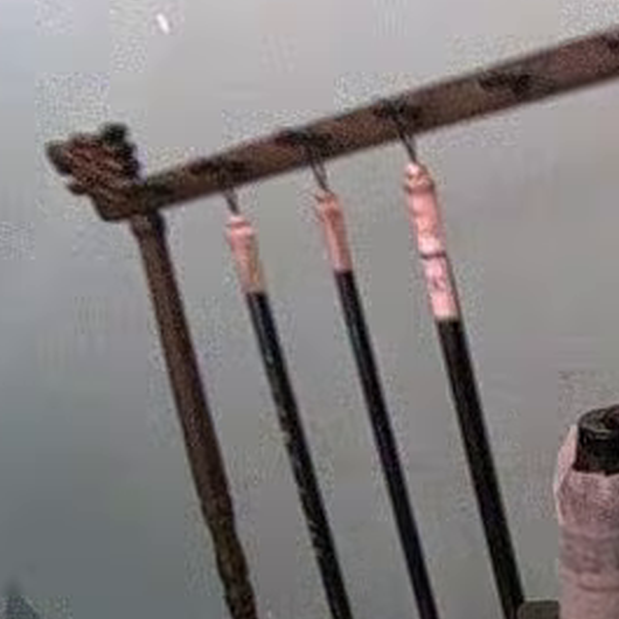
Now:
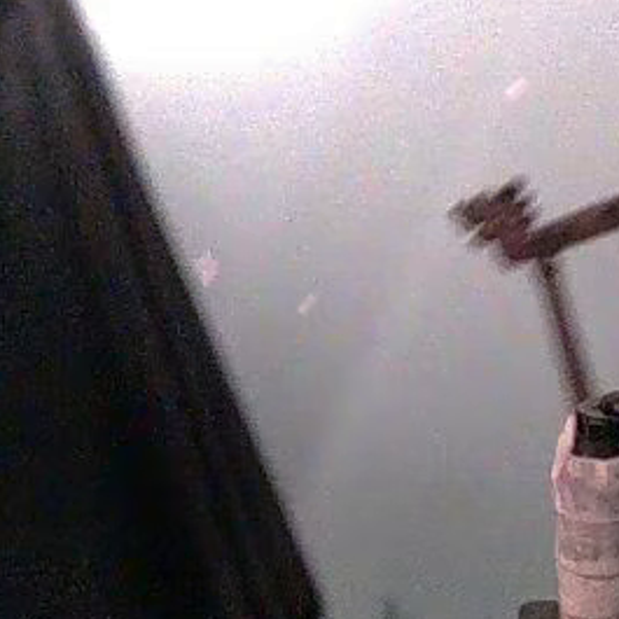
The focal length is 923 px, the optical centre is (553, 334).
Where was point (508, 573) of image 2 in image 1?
[132, 555]
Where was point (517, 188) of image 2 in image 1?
[115, 135]
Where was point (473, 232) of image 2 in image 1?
[66, 181]
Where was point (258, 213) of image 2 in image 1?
out of view
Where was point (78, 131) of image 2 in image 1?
out of view
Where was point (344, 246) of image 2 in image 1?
out of view
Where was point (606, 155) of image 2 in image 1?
[251, 106]
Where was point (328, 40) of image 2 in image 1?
out of view
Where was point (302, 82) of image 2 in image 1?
out of view
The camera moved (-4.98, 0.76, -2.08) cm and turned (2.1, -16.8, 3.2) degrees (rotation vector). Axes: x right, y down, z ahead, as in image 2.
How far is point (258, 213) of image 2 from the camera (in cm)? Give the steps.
In image 1: out of view, so can't triangulate
Depth by eye ≈ 86.5 cm
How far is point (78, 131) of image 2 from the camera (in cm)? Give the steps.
In image 1: out of view, so can't triangulate
Depth by eye ≈ 98.2 cm
